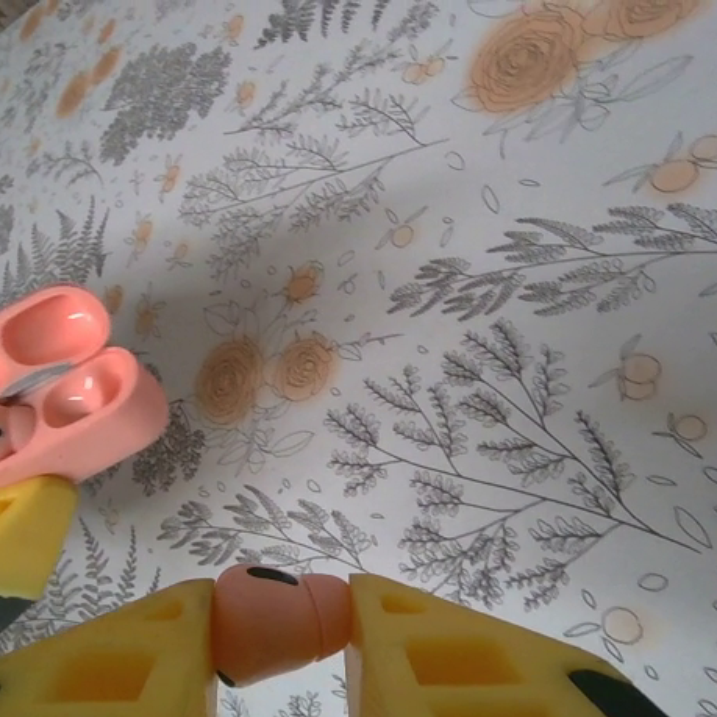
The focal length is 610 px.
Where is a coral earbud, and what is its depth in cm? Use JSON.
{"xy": [277, 624], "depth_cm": 8.0}
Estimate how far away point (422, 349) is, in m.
0.218
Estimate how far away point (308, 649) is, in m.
0.082
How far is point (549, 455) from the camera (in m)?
0.180
